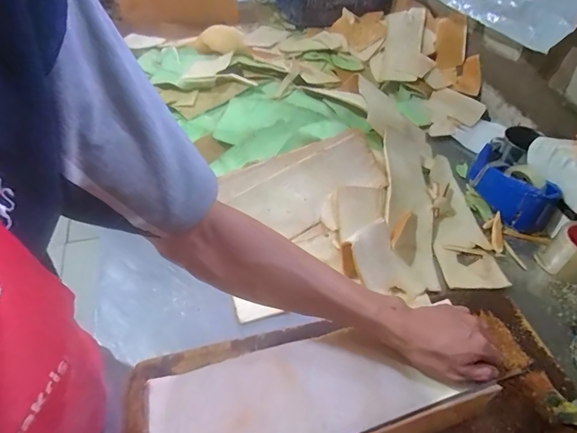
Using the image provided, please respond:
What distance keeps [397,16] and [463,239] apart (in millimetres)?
984

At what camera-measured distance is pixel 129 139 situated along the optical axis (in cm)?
28.1

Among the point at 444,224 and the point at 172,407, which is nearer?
the point at 172,407

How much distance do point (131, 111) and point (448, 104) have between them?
103.5cm

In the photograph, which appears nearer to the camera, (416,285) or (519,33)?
(416,285)

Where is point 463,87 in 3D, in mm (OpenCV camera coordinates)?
(565, -414, 1169)

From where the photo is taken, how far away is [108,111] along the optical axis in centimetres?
26.3

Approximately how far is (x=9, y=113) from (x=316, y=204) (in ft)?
1.70

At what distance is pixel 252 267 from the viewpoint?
1.330ft

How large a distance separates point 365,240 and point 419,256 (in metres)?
0.13

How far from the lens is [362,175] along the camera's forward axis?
70.6cm

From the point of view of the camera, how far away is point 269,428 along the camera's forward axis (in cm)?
37.8

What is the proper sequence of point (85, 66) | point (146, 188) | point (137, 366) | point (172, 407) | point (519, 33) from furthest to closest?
point (519, 33), point (137, 366), point (172, 407), point (146, 188), point (85, 66)

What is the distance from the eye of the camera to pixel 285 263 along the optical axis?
16.10 inches

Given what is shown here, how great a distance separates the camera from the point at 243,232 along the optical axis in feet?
1.34

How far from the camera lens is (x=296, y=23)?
1.51 m

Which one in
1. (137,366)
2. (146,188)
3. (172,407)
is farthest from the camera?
(137,366)

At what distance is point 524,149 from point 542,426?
0.59 meters

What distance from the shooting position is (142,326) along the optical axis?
585mm

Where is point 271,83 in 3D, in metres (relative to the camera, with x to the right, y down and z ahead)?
(-0.042, -0.361, 1.035)

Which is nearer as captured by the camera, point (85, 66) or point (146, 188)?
point (85, 66)

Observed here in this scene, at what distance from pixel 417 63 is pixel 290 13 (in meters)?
0.64

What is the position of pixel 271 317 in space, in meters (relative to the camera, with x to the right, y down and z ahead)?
(-0.024, 0.156, 0.590)
